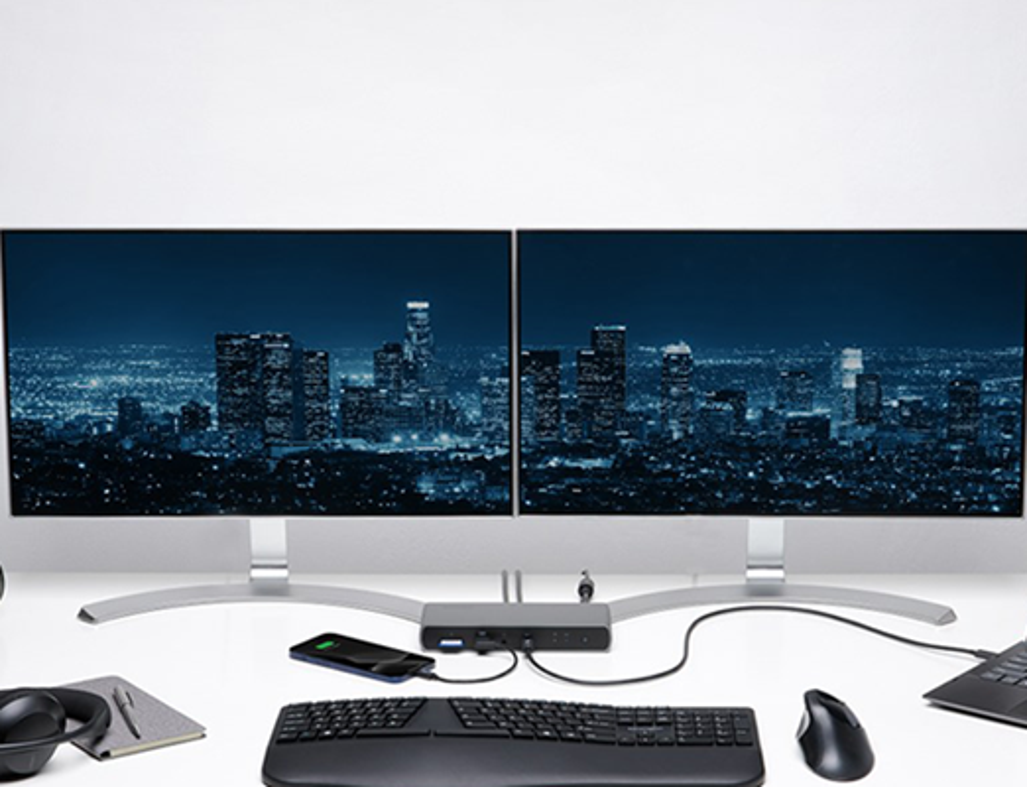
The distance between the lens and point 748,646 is 1.67 m.
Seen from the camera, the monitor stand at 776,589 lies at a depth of 1.82 m.
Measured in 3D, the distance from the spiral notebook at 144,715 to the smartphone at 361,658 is 0.23 m.
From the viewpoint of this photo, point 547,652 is 1.66 m away.
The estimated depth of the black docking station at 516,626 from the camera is 1.66 m.
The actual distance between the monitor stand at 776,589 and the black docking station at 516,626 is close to 0.34 m.
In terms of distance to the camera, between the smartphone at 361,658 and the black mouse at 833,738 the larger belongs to the smartphone.
